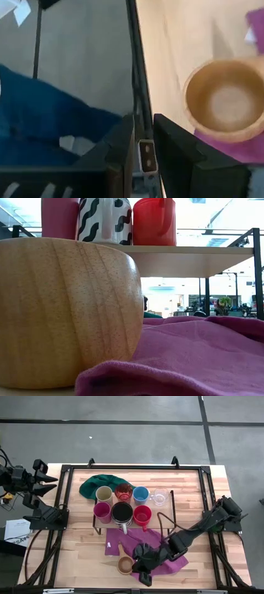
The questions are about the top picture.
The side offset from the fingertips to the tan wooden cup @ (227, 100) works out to 12.4 centimetres to the right.
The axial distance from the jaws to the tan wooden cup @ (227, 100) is 14.9 centimetres.
